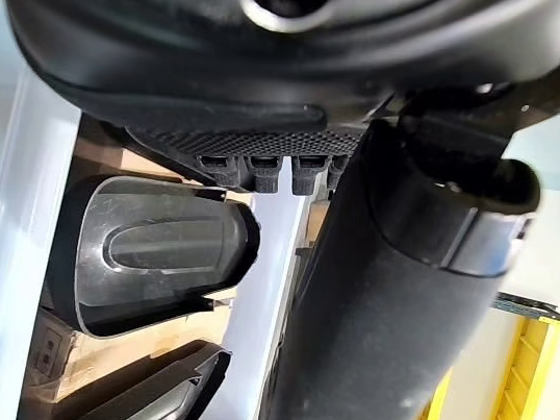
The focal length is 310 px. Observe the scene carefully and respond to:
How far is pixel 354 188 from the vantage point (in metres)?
0.07

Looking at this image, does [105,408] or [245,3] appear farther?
[105,408]

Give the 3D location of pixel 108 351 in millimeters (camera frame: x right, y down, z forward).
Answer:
(-181, 150, 336)

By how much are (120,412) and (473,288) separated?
1.293 ft

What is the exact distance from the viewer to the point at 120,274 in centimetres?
29.6

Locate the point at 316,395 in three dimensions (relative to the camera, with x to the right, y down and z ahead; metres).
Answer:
(0.010, 0.050, 0.085)

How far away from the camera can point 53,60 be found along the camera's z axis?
0.05 m

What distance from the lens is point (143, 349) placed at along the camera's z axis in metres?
0.37

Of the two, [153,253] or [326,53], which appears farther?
[153,253]

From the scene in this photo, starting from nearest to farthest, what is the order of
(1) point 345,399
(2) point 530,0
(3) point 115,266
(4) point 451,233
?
1. (2) point 530,0
2. (4) point 451,233
3. (1) point 345,399
4. (3) point 115,266

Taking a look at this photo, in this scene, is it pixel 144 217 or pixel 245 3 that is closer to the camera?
pixel 245 3

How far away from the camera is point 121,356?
352 mm

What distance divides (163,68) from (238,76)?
1.2cm

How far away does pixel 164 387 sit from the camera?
1.249 feet

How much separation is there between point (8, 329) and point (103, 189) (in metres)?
0.12

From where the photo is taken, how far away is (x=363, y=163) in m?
0.07

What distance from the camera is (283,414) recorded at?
0.09 m

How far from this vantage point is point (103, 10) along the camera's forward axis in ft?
0.14

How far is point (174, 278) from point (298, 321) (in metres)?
0.30

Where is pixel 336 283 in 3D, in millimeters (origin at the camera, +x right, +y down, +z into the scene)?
(14, 18, 77)

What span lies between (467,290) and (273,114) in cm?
5.4

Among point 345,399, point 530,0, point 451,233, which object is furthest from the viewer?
point 345,399

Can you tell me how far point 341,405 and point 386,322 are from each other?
0.03 metres
